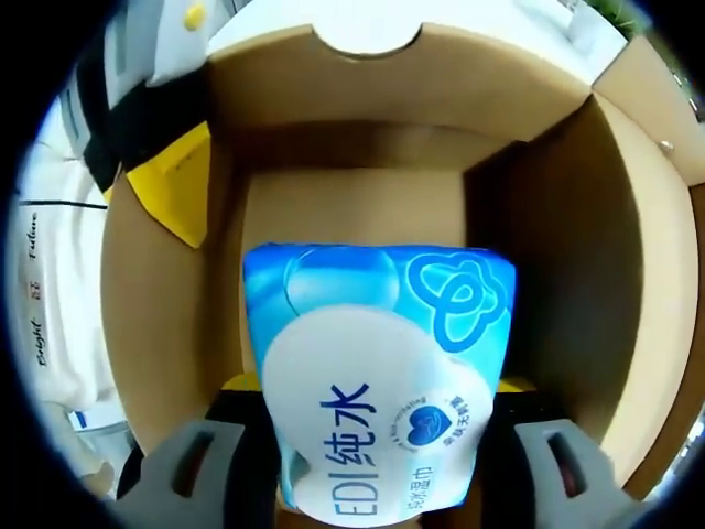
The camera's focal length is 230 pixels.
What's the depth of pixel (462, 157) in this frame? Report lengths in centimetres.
Around 9.6 centimetres.
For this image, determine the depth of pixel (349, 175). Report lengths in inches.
Around 4.7 inches.
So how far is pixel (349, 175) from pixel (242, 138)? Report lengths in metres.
Straight line: 0.061 metres.
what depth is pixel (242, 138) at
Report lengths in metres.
Somewhere near 0.080 metres.
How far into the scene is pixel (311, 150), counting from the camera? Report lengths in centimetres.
It's 9.8 centimetres away.
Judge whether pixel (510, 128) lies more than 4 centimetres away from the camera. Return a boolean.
True
